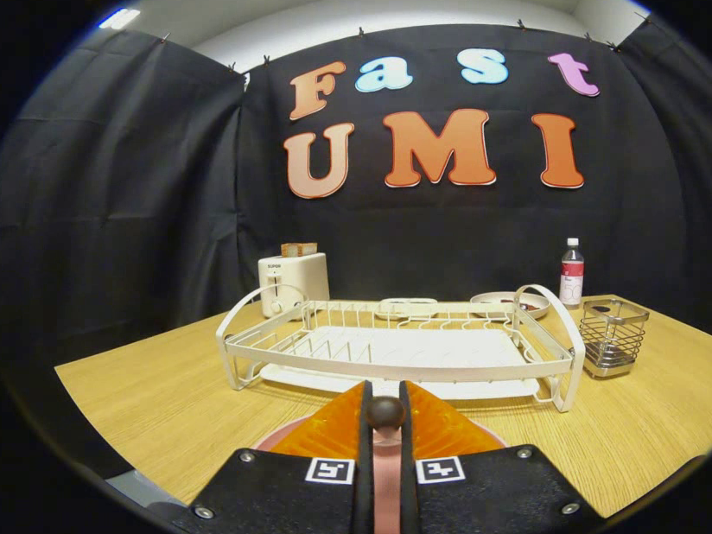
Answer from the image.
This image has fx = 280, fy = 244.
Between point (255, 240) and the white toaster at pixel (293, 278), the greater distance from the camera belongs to point (255, 240).
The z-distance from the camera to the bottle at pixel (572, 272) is 52.1 cm.
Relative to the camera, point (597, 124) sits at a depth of 56.7 cm.
